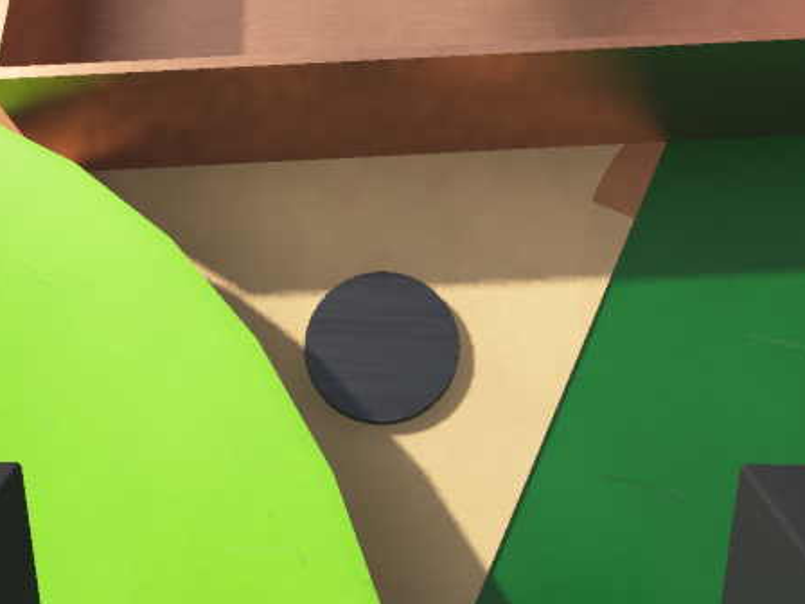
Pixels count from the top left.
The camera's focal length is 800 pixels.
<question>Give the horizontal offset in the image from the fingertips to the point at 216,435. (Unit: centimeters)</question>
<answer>The off-center distance of the point at 216,435 from the gripper centerline is 2.2 centimeters to the left.</answer>
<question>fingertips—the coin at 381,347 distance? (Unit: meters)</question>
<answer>The coin at 381,347 sits 0.046 meters from the gripper's fingertips.</answer>
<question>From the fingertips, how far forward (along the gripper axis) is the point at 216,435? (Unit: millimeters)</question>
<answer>In the pointing direction, the distance still to close between the jaws and the point at 216,435 is 25 millimeters.</answer>
